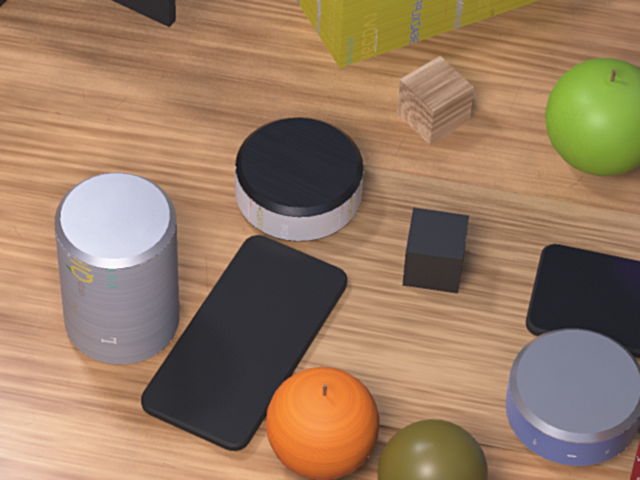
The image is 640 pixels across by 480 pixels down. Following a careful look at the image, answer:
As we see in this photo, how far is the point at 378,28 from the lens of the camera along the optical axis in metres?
1.61

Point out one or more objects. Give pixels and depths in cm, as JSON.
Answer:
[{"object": "can", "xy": [118, 267], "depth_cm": 137.8}]

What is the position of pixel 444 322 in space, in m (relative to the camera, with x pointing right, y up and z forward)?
(0.080, -0.053, 1.489)

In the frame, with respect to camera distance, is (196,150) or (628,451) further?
(196,150)

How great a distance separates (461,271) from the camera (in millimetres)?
1514

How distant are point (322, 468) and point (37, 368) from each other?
20.6 centimetres

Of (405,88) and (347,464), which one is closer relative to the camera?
(347,464)

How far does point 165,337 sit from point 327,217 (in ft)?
0.45

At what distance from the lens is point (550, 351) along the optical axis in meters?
1.43

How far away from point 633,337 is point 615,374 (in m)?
0.06

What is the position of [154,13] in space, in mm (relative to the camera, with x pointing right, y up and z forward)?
(-109, 150, 1523)

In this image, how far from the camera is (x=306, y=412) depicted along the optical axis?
4.496ft

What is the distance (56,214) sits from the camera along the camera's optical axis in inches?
55.12

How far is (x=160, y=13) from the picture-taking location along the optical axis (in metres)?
1.52

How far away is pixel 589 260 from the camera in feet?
4.96

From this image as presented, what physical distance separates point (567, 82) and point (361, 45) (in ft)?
0.52

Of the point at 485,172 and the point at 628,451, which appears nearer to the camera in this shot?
the point at 628,451

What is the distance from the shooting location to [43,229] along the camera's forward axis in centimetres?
152.8
